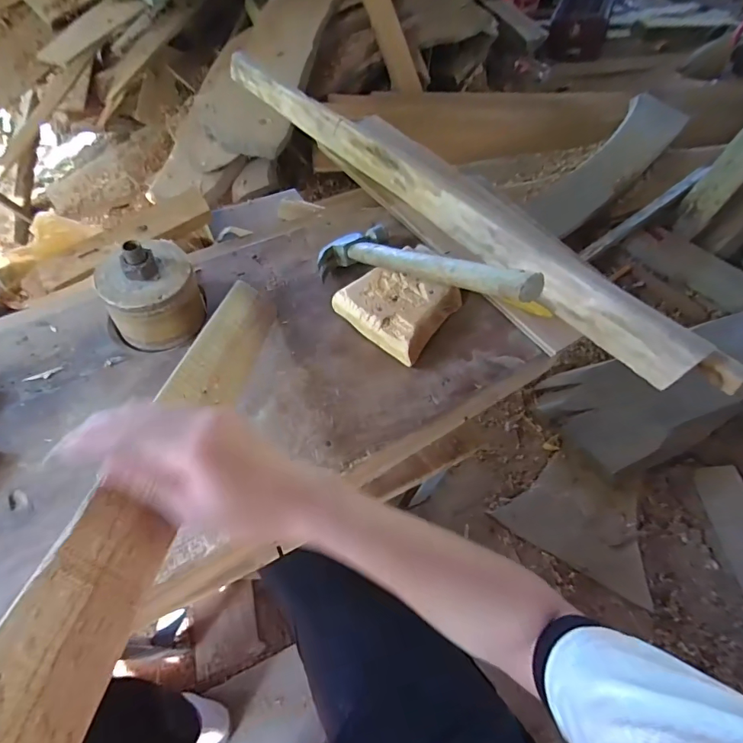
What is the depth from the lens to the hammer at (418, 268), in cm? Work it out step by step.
Opposite edges: (321, 250), (543, 276)
Physical size across the line of sight ~ 24.2 cm
Apparent size = sqrt((543 - 321)**2 + (276 - 250)**2) = 224 px
Focal length ~ 430 px
Depth = focal length * physical size / apparent size = 430 * 24.2 / 224 = 46.5 cm
